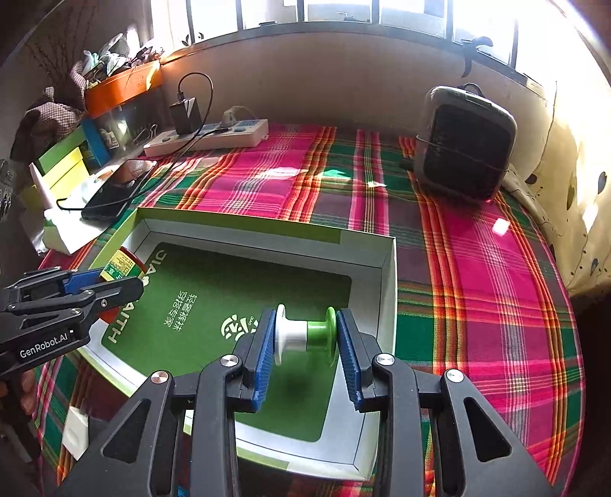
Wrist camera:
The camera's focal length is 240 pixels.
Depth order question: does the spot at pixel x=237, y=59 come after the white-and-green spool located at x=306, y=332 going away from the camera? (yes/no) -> yes
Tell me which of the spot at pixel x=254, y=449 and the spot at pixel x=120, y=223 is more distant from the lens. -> the spot at pixel x=120, y=223
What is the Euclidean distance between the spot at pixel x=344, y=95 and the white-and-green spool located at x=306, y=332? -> 430 millimeters
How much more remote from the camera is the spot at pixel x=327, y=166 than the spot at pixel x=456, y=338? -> 150 millimeters
